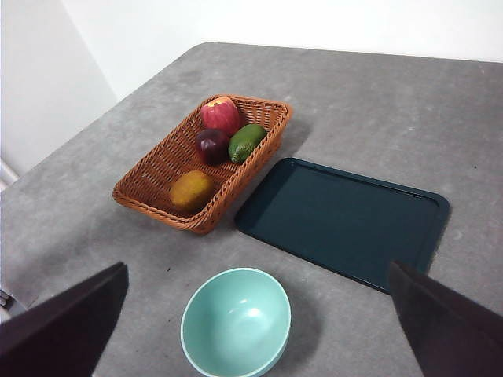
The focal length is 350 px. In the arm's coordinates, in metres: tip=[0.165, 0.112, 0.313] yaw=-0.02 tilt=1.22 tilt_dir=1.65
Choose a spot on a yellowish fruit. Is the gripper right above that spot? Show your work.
Yellowish fruit: at (192, 189)
Spot straight below the gripper: below the image
Gap right in the image ≈ -0.165 m
Gap up in the image ≈ 0.326 m
Image right, in the arm's axes = (cos(yaw), sin(yaw)) = (cos(-0.02), sin(-0.02)) = (1.000, -0.020)
Image up, in the arm's axes = (-sin(yaw), cos(yaw)) = (0.020, 1.000)
Move = gap right × image right + gap up × image up = -0.165 × (1.000, -0.020) + 0.326 × (0.020, 1.000) = (-0.158, 0.329) m
Goal = tip + move = (0.165, 0.112) + (-0.158, 0.329) = (0.007, 0.441) m
Distance to move = √((-0.158)² + 0.329²) = 0.365 m
Lined up (within 0.02 m)? 0.365 ≥ 0.02, so no
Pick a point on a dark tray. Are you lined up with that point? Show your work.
Dark tray: at (343, 221)
Spot straight below the gripper: below the image
Gap right in the image ≈ 0.047 m
Gap up in the image ≈ 0.262 m
Image right, in the arm's axes = (cos(yaw), sin(yaw)) = (cos(-0.02), sin(-0.02)) = (1.000, -0.020)
Image up, in the arm's axes = (-sin(yaw), cos(yaw)) = (0.020, 1.000)
Move = gap right × image right + gap up × image up = 0.047 × (1.000, -0.020) + 0.262 × (0.020, 1.000) = (0.052, 0.261) m
Goal = tip + move = (0.165, 0.112) + (0.052, 0.261) = (0.217, 0.373) m
Distance to move = √(0.052² + 0.261²) = 0.266 m
Lined up (within 0.02 m)? 0.266 ≥ 0.02, so no
